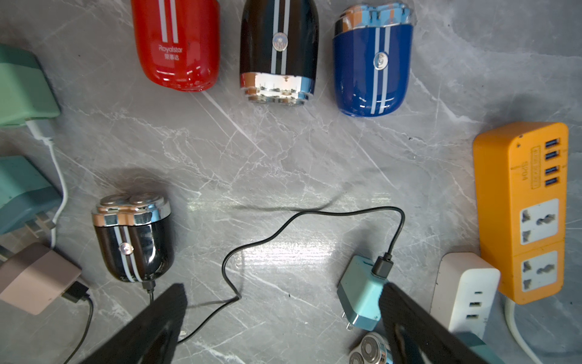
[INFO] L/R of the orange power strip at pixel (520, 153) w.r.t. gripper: right
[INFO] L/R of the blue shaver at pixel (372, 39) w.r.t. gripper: right
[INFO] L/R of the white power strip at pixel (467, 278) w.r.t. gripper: right
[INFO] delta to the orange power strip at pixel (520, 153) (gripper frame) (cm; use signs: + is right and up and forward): (18.9, 3.1, 9.2)
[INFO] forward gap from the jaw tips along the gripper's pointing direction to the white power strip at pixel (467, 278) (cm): 7.1
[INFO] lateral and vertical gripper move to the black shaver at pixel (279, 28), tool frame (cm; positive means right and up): (-0.3, 11.0)
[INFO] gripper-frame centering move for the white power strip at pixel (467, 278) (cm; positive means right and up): (17.5, -7.9)
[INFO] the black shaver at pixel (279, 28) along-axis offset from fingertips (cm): 9.9
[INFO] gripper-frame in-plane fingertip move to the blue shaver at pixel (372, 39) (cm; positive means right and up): (6.0, 10.4)
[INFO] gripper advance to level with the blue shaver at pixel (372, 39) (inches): 3.9
